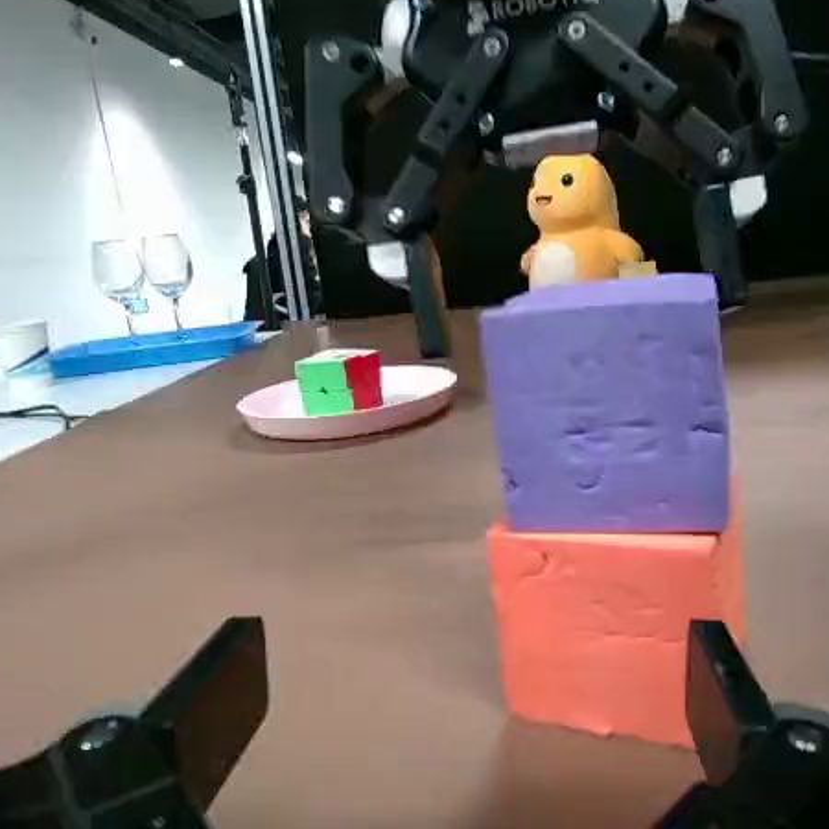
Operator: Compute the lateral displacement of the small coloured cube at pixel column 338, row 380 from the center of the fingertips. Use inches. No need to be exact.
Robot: Left by 6 inches
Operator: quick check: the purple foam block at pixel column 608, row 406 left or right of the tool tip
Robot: Right
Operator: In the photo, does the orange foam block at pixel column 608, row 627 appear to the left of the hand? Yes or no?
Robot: No
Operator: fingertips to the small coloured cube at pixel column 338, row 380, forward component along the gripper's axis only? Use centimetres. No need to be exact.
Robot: 41 centimetres
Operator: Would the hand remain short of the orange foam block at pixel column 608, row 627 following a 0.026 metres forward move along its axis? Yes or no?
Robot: Yes
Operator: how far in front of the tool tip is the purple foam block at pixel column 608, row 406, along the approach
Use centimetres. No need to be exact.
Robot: 4 centimetres
